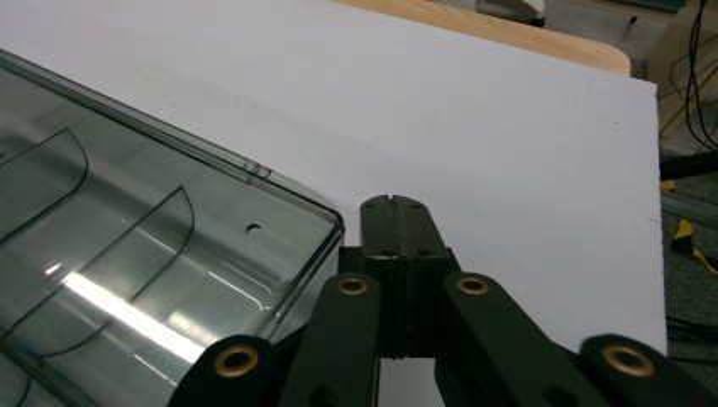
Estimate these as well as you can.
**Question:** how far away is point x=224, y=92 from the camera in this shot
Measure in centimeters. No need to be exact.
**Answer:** That's 20 centimeters.

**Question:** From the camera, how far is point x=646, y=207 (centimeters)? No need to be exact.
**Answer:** Close to 16 centimeters.

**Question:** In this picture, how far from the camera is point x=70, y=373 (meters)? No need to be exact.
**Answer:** Maybe 0.11 meters.

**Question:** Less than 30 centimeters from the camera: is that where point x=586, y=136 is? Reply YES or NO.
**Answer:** YES

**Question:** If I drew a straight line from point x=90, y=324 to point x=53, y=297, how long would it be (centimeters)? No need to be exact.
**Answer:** About 2 centimeters, straight-line.

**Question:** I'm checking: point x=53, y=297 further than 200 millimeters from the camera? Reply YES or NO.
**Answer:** NO

